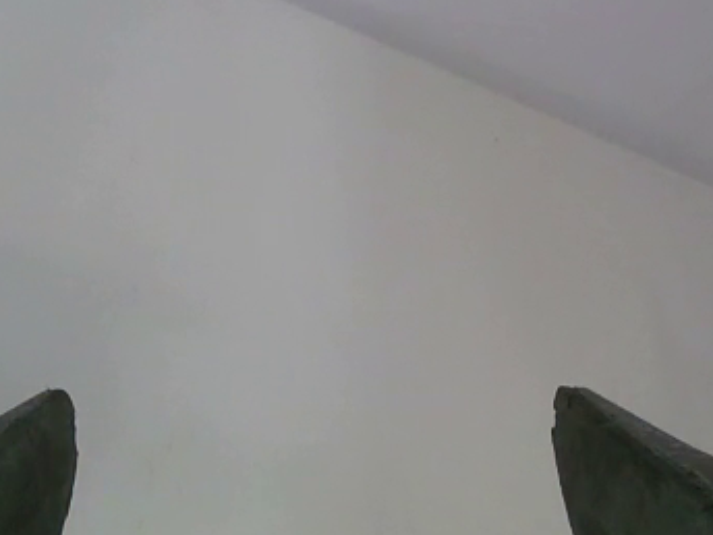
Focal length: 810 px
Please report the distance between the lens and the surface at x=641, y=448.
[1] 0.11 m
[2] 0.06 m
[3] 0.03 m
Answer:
1
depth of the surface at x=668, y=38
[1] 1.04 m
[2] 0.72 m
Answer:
2
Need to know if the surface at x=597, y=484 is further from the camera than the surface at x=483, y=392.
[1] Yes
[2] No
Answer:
2
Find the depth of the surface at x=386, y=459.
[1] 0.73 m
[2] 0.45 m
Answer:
2
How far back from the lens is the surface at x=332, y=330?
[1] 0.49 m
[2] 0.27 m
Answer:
1
